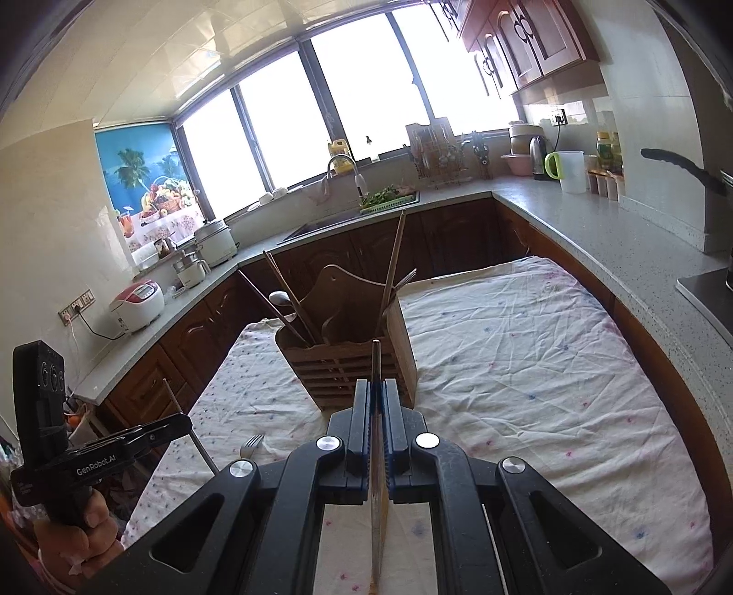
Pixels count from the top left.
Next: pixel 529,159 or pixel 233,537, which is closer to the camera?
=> Going with pixel 233,537.
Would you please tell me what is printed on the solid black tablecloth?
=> The cloth is whitish with small colored spots.
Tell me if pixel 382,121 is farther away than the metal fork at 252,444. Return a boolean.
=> True
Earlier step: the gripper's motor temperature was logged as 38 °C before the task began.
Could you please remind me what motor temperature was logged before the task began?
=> The logged motor temperature was 38 °C.
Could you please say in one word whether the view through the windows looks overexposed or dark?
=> Overexposed
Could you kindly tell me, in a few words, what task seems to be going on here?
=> Sorting utensils into a holder
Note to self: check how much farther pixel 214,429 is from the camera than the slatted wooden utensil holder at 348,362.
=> Around 8.6 cm, I think.
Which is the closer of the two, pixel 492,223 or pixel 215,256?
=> The nearer one is pixel 492,223.
